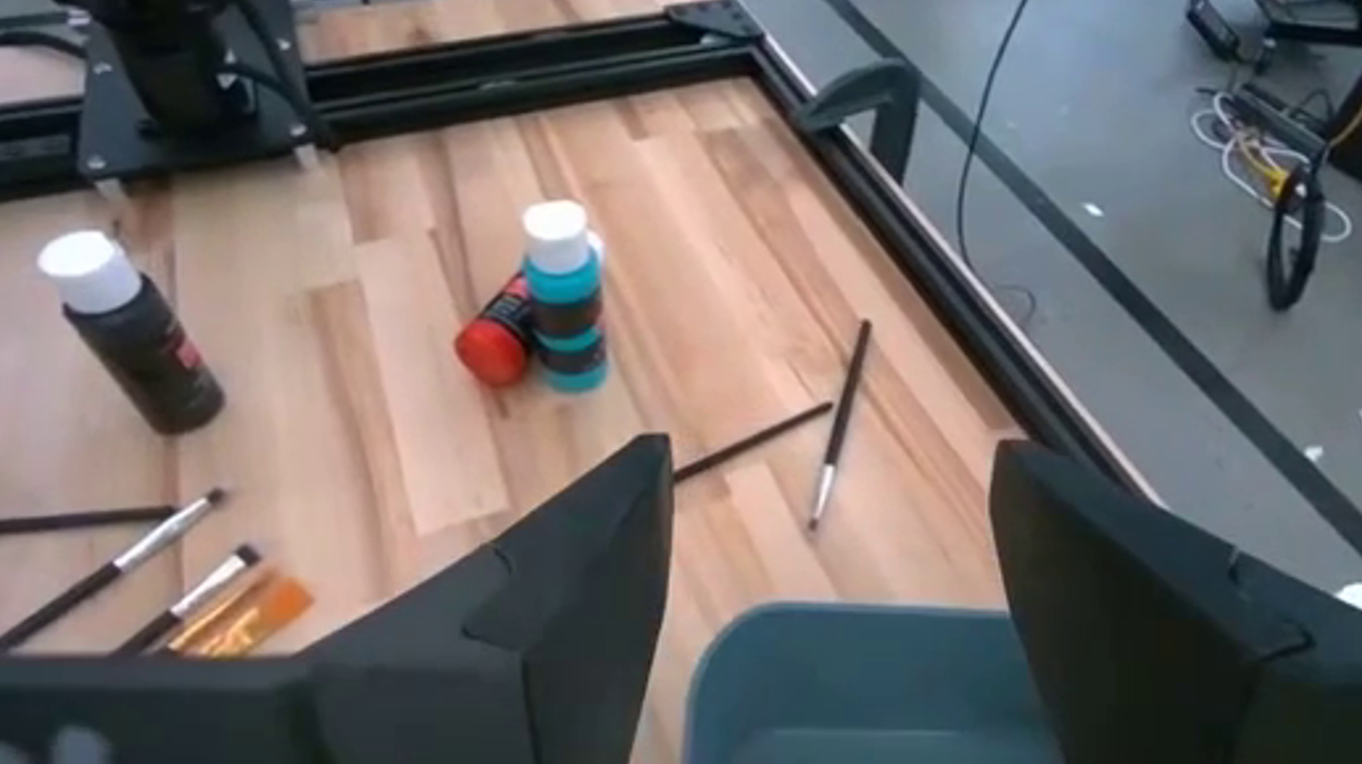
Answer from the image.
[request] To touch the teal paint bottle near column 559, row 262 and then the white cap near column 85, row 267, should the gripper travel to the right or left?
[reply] left
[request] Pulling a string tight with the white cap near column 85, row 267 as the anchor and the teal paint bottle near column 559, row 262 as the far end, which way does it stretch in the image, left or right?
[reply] right
